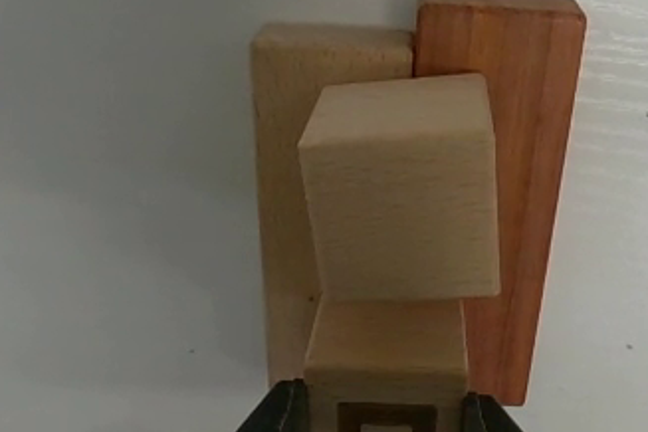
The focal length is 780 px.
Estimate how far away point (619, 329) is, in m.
0.187
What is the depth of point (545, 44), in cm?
13.9
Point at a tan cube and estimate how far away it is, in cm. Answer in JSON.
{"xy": [395, 153], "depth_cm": 11.8}
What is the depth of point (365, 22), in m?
0.152
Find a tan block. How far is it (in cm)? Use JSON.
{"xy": [298, 60], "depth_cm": 14.4}
